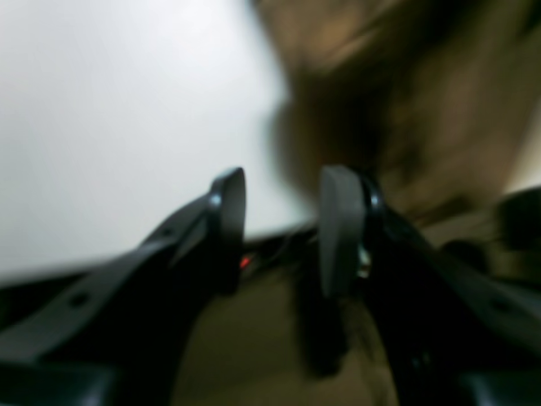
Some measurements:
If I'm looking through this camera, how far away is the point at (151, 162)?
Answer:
about 17.7 centimeters
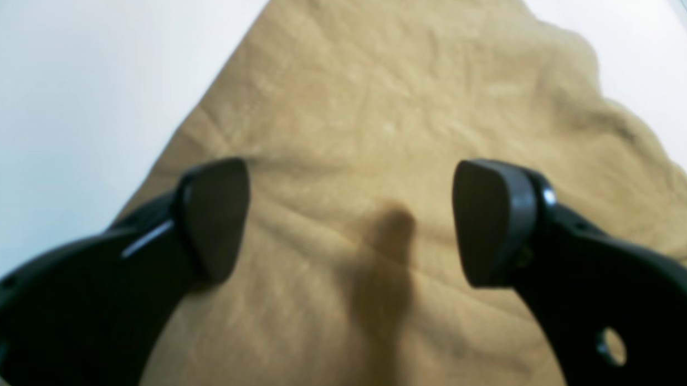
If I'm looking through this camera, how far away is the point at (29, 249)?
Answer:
about 9.8 centimeters
